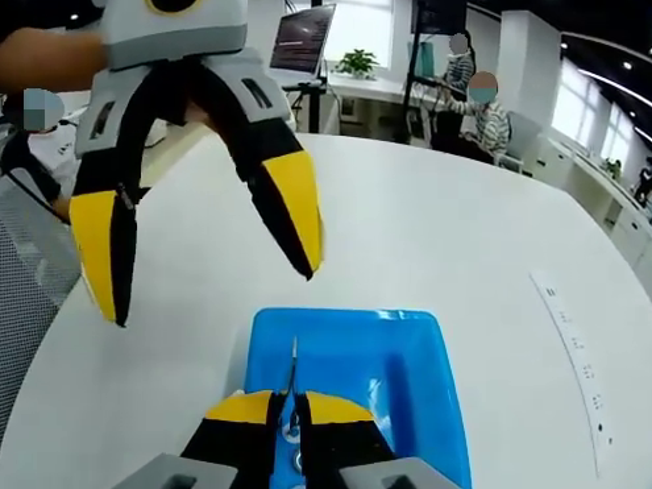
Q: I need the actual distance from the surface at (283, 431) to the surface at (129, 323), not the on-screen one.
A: 6.5 inches
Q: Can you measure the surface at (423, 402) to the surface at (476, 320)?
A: 5.0 inches
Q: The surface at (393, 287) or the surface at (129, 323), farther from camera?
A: The surface at (393, 287)
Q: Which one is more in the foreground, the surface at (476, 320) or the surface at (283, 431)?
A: The surface at (283, 431)
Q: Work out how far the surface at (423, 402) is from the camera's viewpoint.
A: 6.2 inches
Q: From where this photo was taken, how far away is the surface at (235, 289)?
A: 9.7 inches
